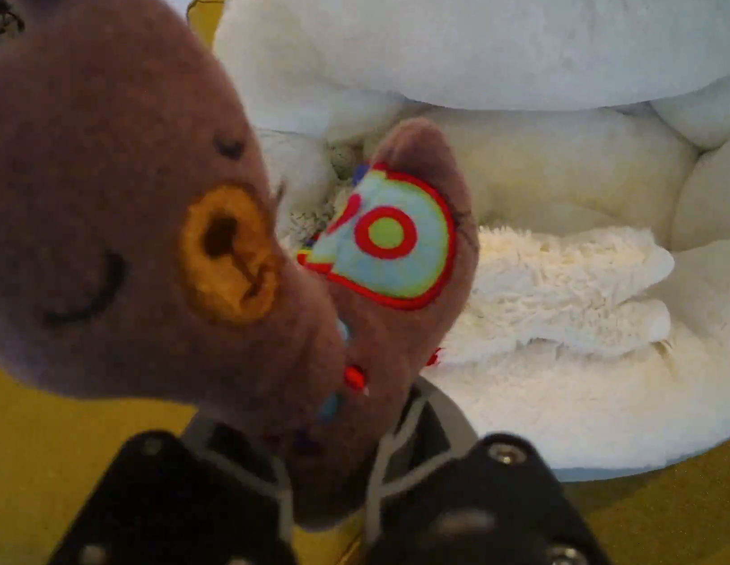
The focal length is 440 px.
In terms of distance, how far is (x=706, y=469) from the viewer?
29.9 centimetres

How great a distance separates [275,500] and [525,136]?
0.37 m

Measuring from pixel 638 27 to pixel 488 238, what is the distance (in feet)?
0.46

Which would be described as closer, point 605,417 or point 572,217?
point 605,417

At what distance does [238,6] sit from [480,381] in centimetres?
26.7

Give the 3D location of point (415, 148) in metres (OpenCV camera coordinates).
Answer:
(0.010, -0.025, 0.081)

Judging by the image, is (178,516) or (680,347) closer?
(178,516)

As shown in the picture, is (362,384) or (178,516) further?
(362,384)

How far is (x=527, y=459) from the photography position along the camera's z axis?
0.268 feet

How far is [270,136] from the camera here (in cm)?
33.2

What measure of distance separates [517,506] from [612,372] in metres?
0.20

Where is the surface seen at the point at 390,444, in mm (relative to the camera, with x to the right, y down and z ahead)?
(5, 33, 90)

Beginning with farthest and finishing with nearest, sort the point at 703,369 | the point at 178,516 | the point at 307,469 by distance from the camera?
the point at 703,369, the point at 307,469, the point at 178,516

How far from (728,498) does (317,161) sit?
0.41 meters

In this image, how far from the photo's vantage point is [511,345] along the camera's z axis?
9.50 inches

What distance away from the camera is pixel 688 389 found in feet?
0.74

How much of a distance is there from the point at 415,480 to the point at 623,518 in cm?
30.6

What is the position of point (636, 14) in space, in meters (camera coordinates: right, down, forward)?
(0.143, -0.137, 0.201)

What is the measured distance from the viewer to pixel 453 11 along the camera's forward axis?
0.21 m

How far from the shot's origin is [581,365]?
0.24 metres

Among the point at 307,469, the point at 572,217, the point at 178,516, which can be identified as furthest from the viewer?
the point at 572,217

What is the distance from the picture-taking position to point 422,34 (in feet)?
0.75

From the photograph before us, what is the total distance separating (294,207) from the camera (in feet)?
1.08
